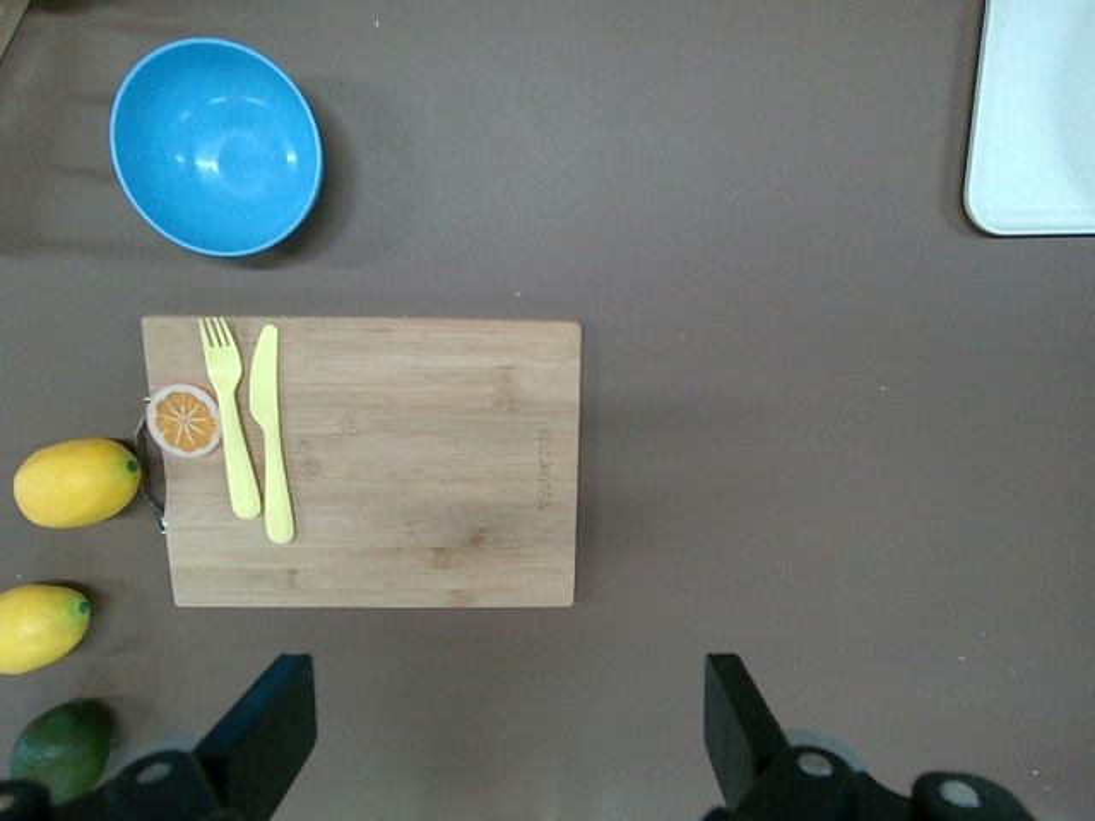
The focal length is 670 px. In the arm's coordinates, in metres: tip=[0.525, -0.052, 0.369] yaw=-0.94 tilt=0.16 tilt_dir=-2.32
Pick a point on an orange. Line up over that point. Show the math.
Orange: at (183, 418)
Where the gripper would land: (524, 383)
Offset right in the image ≈ -0.259 m
Offset up in the image ≈ -0.017 m
Image right, in the arm's axes = (cos(yaw), sin(yaw)) = (cos(-0.94), sin(-0.94)) = (0.590, -0.808)
Image up, in the arm's axes = (-sin(yaw), cos(yaw)) = (0.808, 0.590)
Move = offset right × image right + offset up × image up = -0.259 × (0.590, -0.808) + (-0.017) × (0.808, 0.590) = (-0.167, 0.199) m
New position = tip + move = (0.525, -0.052) + (-0.167, 0.199) = (0.358, 0.147) m
Distance to move = √((-0.167)² + 0.199²) = 0.260 m
Lined up before moving (within 0.02 m)? 0.260 ≥ 0.02, so no
